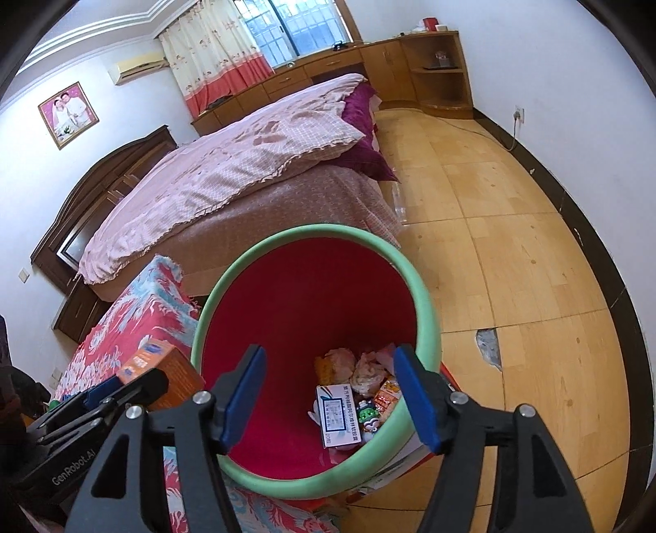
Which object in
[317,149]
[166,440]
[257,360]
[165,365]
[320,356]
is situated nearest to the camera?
[166,440]

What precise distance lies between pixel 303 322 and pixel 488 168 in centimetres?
132.5

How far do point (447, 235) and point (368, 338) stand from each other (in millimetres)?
691

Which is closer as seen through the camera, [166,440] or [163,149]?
[166,440]

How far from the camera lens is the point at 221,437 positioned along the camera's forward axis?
6.1 cm

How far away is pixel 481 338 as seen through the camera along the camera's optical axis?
1.997 ft

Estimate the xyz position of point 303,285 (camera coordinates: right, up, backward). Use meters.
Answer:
(-0.031, -0.001, -0.301)

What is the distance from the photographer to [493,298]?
0.663 m

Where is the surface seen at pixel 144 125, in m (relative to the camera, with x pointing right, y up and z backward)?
(-2.060, 1.782, -1.805)

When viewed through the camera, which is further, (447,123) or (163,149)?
(163,149)

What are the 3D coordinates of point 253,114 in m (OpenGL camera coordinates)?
(-0.596, 1.351, -1.595)

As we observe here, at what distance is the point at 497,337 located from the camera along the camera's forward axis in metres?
0.589

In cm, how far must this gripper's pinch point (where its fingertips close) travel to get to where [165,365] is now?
11.4

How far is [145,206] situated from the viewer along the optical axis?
1156mm

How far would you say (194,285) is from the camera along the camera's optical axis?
824mm

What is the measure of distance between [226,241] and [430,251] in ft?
2.257

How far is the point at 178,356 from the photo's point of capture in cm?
15.0

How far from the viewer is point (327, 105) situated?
28.26 inches

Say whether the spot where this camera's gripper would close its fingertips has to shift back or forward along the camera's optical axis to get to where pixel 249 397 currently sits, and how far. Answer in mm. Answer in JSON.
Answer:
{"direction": "back", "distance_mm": 41}

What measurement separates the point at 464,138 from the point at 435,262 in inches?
46.61

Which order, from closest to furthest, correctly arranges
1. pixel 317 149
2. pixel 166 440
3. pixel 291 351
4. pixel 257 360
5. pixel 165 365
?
1. pixel 166 440
2. pixel 257 360
3. pixel 165 365
4. pixel 291 351
5. pixel 317 149

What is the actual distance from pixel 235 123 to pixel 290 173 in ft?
5.932

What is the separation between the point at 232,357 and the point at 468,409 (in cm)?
27.4

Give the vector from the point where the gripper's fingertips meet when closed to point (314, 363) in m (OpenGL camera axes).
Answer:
(-0.025, -0.092, -0.274)

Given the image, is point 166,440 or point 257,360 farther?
point 257,360

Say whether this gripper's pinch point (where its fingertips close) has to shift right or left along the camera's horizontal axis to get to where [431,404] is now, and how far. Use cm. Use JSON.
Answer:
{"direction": "right", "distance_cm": 3.3}

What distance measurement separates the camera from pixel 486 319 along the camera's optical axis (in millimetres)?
634
